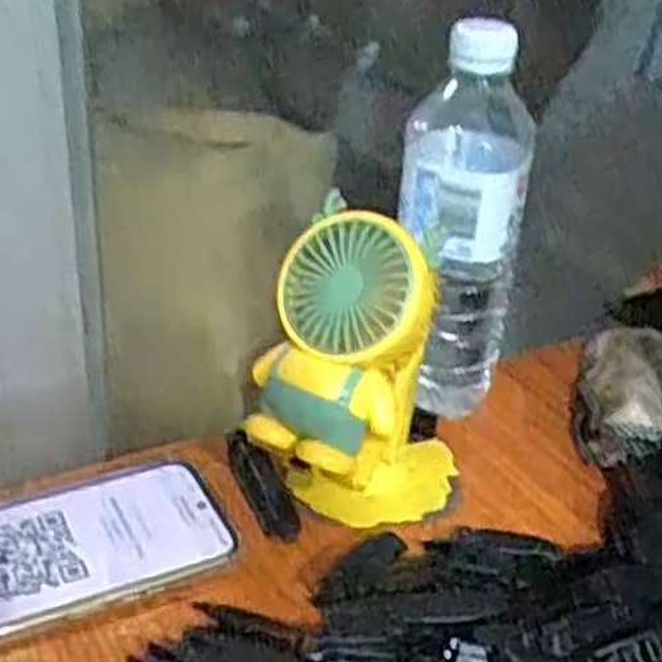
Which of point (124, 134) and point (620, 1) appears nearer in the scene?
point (124, 134)

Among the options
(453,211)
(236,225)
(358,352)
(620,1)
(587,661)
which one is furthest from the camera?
(620,1)

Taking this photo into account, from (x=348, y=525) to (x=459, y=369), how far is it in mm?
126

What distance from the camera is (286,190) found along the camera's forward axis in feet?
2.658

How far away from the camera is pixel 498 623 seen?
0.389 metres

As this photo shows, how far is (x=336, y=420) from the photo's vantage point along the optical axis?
0.423 m

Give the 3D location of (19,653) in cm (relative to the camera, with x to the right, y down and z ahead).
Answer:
(-12.7, 13.2, 40.7)

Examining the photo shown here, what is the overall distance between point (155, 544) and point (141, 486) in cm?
4.0

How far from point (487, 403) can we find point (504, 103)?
18.0cm

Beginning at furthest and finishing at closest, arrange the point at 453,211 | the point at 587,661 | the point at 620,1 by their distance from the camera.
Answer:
the point at 620,1 > the point at 453,211 > the point at 587,661

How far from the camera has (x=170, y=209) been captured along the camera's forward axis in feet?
2.513

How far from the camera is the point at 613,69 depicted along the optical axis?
1.067m

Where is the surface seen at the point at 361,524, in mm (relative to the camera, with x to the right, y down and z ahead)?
(15, 96, 493)

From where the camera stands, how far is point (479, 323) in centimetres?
54.9

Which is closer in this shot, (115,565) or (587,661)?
(587,661)

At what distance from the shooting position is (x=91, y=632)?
0.416 meters

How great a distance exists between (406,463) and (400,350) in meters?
0.119

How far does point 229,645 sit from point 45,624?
0.261 feet

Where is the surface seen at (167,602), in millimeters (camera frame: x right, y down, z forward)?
(-70, 117, 429)

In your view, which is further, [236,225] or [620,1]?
[620,1]

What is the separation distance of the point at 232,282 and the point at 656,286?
0.341 meters

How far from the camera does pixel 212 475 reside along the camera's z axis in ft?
1.644

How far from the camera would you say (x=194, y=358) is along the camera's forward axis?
75.8cm
